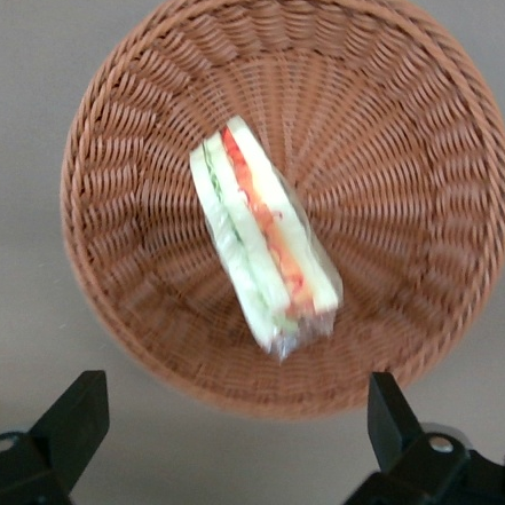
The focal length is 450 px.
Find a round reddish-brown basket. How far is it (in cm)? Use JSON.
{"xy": [134, 104], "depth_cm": 29.6}
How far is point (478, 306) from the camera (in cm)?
29.4
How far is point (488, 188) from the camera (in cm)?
28.1
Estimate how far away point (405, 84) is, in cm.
29.5
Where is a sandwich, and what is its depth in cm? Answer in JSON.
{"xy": [266, 242], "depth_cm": 24.5}
